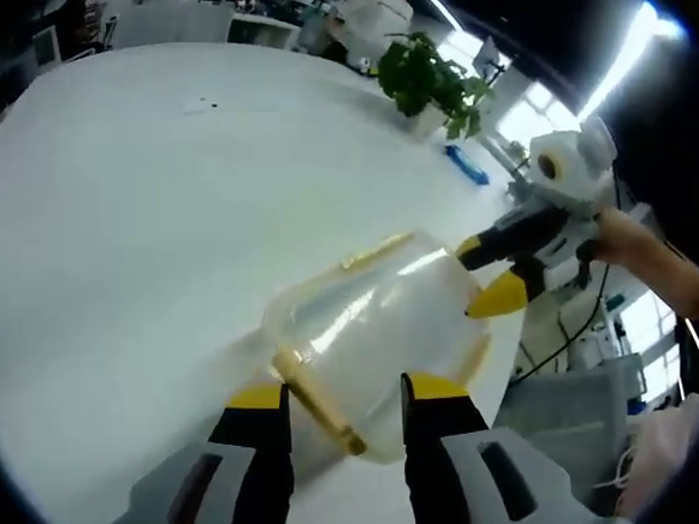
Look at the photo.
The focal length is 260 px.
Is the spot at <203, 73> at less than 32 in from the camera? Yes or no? yes
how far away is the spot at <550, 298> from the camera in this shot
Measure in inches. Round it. about 114 in
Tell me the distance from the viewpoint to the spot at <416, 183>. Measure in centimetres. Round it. about 46 cm
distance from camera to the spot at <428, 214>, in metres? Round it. about 0.41 m
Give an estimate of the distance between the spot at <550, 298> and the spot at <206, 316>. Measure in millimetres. about 4169 mm
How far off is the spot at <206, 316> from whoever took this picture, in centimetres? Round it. about 16 cm
